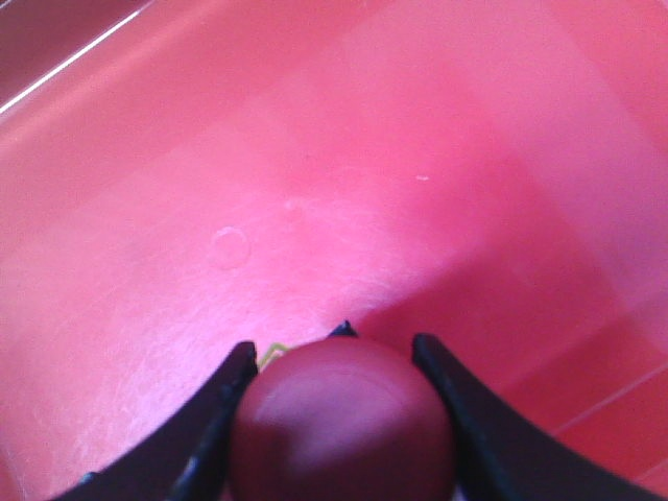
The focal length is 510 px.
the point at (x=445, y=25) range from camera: 7.2in
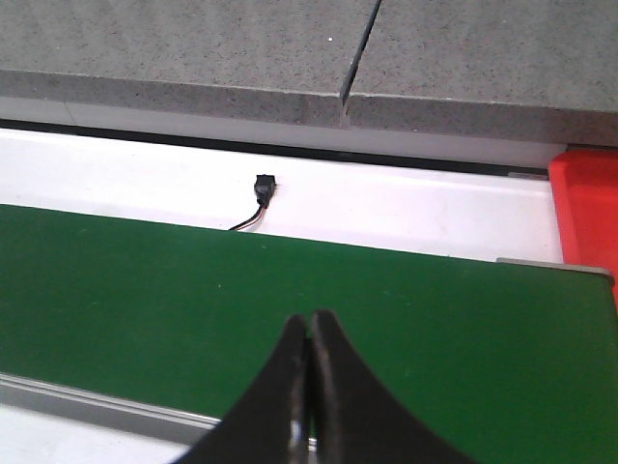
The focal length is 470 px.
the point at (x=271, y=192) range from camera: 20.1in
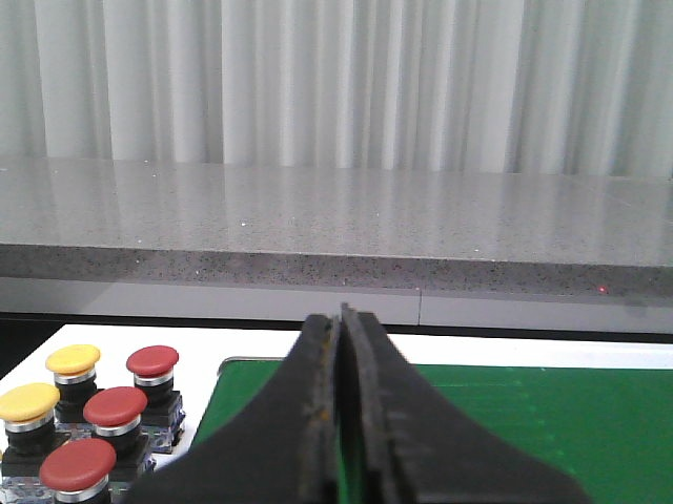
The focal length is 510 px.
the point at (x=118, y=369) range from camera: 20.4in
